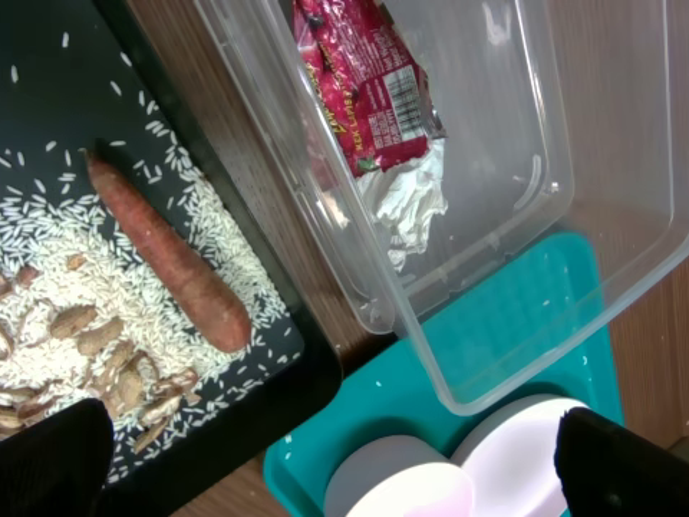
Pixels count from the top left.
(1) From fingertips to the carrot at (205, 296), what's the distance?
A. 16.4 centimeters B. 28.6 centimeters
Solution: A.
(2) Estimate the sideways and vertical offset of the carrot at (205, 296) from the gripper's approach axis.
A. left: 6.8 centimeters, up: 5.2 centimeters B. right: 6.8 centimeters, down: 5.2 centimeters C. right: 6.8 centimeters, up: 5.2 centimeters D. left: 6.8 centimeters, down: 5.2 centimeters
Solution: D.
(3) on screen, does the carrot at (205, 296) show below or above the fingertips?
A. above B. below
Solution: A.
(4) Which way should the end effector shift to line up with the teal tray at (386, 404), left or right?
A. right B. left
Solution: A.
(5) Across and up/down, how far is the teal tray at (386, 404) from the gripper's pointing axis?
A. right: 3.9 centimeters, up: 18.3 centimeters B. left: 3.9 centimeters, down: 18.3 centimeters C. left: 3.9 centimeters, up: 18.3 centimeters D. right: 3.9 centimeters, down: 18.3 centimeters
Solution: D.
